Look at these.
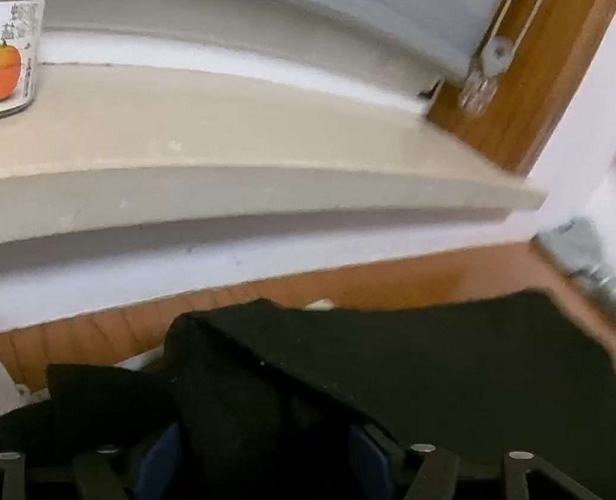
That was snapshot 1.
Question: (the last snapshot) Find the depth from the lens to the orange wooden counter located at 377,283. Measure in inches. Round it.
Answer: Roughly 14 in.

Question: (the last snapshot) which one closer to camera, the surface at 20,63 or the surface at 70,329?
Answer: The surface at 20,63.

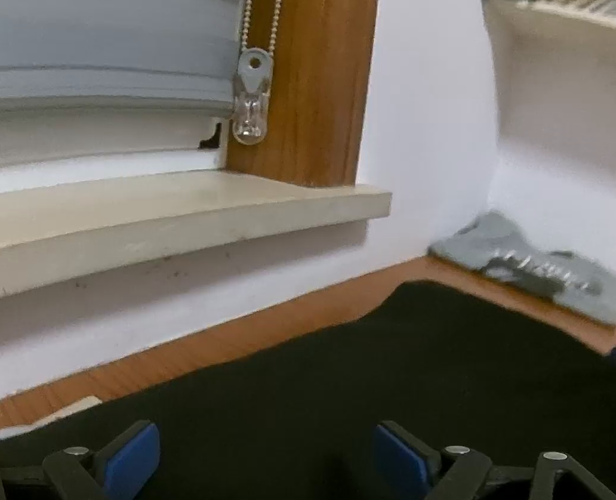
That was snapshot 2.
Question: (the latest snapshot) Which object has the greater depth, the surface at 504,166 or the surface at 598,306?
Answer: The surface at 504,166.

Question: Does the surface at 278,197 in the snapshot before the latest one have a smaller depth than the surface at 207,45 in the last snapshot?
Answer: Yes.

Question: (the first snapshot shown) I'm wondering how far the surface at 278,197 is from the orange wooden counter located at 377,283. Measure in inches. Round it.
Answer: Roughly 7 in.

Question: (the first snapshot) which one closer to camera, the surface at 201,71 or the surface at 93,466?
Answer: The surface at 93,466.

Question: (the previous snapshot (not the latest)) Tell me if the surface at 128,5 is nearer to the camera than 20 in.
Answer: Yes.

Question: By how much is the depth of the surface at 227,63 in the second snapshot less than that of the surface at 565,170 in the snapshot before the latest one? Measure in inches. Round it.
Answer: 10 in.

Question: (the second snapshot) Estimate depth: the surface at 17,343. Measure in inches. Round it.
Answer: Roughly 9 in.

